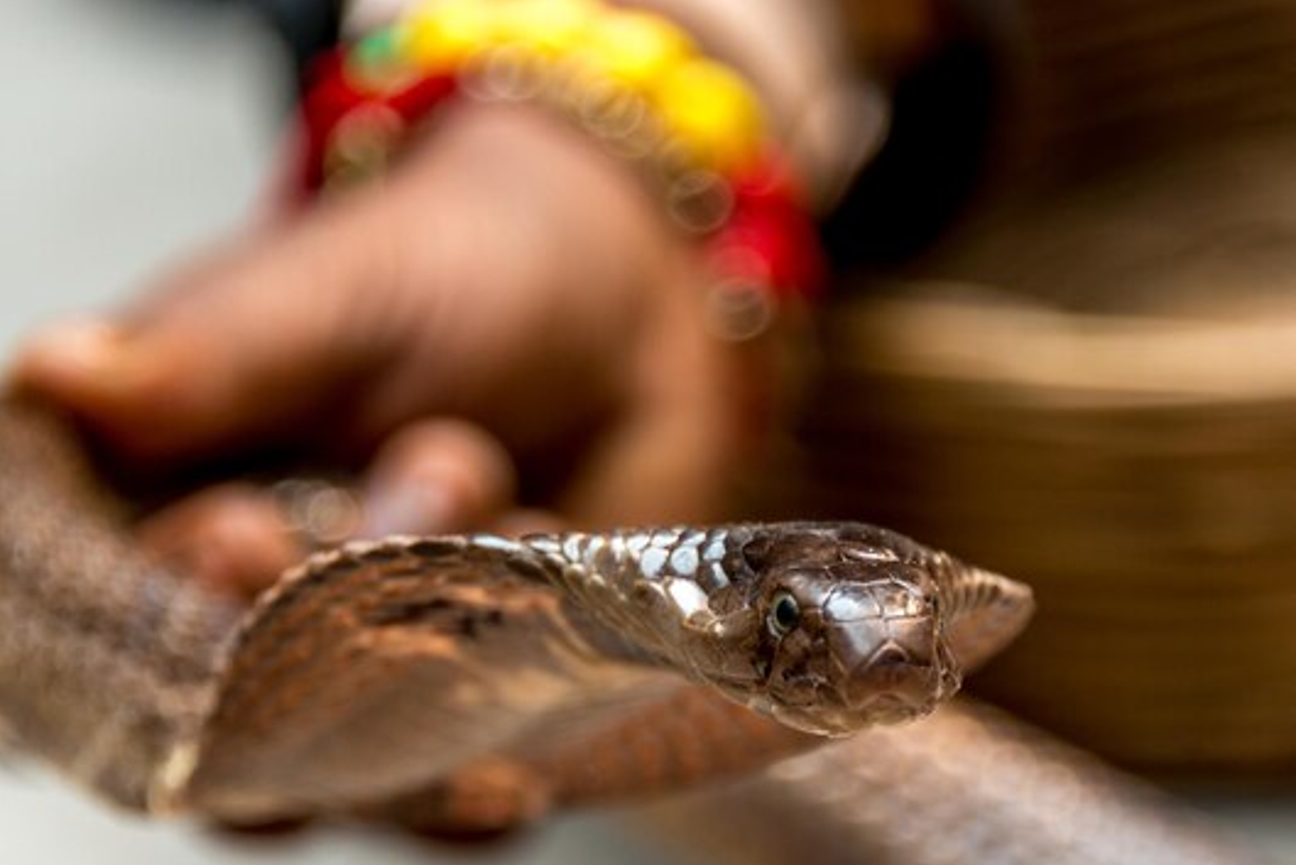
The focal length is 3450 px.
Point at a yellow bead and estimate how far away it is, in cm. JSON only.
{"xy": [711, 113], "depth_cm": 50.0}
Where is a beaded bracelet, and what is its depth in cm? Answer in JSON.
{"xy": [596, 94], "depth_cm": 49.3}
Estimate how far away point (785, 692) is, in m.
0.295
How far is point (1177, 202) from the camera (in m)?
0.573
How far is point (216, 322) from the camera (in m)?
0.432
